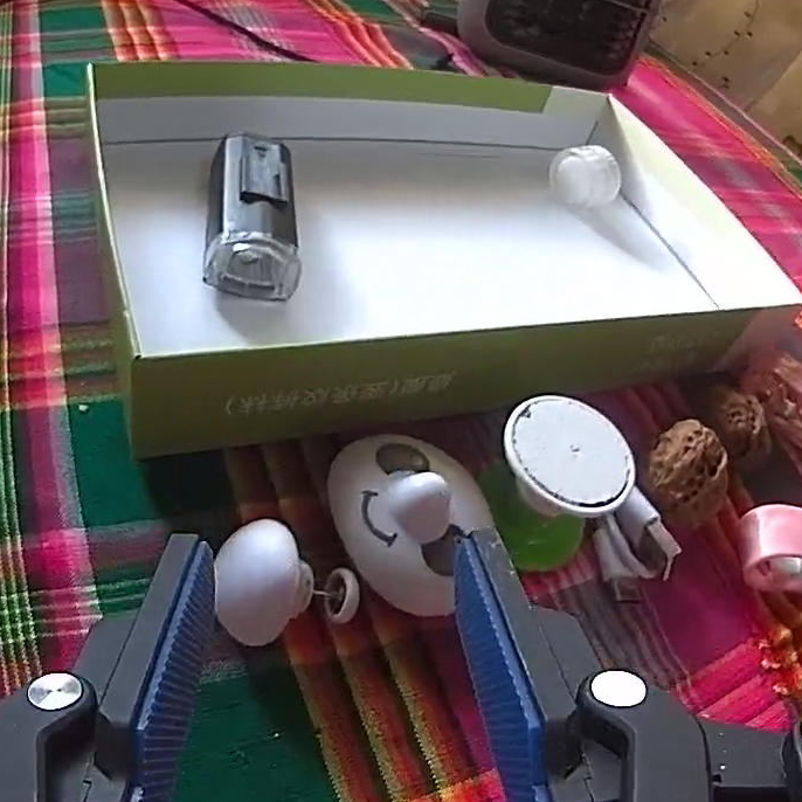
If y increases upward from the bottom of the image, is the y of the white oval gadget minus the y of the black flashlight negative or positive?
negative
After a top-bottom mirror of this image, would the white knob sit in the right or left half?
left
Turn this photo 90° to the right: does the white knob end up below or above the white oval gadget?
above
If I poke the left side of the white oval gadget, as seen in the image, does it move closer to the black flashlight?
no
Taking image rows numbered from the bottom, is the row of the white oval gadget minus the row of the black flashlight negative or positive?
negative
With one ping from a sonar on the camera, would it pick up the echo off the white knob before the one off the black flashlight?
yes
